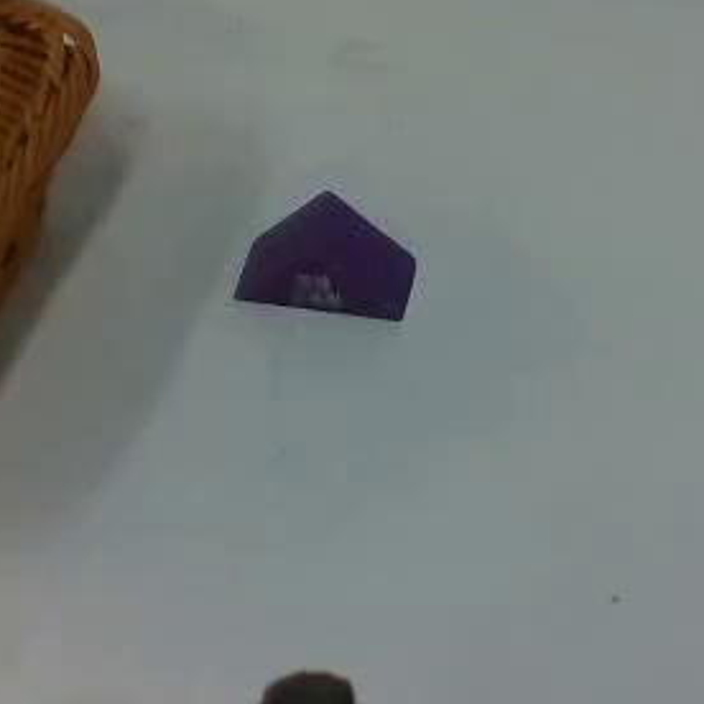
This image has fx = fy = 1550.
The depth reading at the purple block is 500 millimetres.
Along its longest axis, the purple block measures 54 millimetres.
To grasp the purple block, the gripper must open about 37 millimetres.
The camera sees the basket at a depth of 495 millimetres.
